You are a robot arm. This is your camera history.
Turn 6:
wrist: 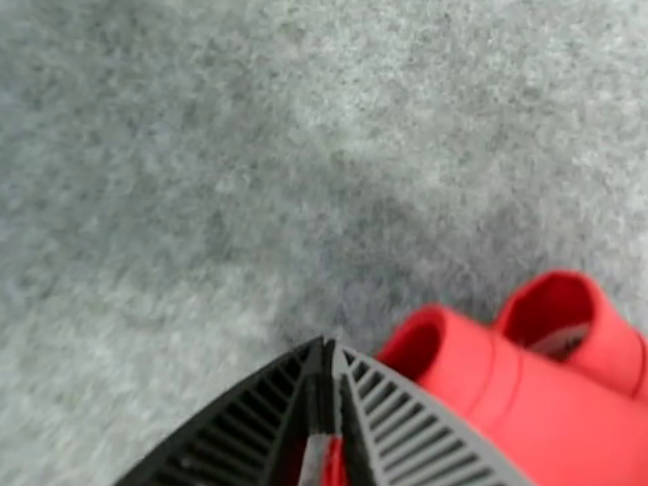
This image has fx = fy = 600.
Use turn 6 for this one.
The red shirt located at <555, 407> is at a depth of 5.5 inches.
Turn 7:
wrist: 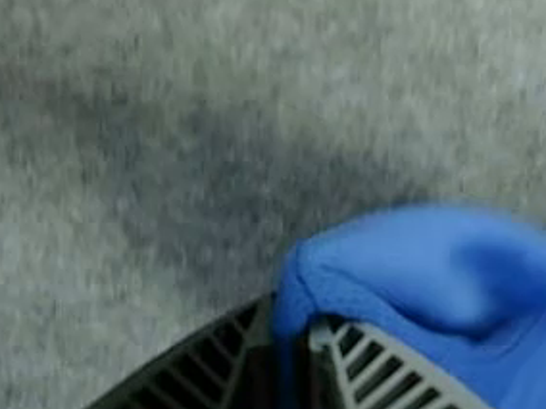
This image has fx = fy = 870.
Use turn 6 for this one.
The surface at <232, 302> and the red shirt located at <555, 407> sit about 3.2 inches from each other.
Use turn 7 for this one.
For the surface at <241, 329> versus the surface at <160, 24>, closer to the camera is the surface at <241, 329>.
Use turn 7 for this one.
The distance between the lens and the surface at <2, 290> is 12.7 inches.
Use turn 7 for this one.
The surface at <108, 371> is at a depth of 12.5 inches.
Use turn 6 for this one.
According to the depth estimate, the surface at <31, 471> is 5.5 inches from the camera.
